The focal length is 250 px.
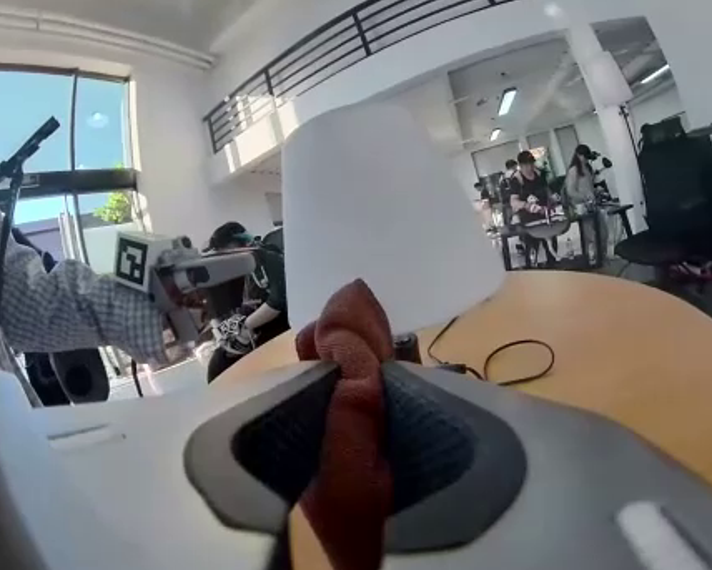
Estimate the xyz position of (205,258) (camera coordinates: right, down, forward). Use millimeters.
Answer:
(-178, -27, 273)

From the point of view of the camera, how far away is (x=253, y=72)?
2.689 meters

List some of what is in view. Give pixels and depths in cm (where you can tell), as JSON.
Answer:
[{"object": "cloth", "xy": [348, 454]}, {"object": "shade", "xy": [376, 213], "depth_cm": 16.0}]

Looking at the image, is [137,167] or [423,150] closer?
[423,150]

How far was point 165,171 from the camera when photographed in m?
2.913

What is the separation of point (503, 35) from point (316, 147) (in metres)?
2.849

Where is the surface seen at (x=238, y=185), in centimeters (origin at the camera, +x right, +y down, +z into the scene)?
(-211.7, -172.2, 401.8)

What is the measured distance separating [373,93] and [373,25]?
93.4cm

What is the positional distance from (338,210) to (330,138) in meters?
0.056

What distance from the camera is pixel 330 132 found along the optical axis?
0.534 feet

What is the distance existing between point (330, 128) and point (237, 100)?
14.093ft

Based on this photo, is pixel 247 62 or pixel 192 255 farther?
pixel 247 62

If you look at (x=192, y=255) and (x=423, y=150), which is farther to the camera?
(x=192, y=255)

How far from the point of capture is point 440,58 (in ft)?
5.731

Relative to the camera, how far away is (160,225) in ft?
9.533

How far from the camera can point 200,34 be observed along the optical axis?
2331 millimetres

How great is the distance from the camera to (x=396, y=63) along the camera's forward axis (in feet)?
6.322

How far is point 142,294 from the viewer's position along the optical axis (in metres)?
0.254
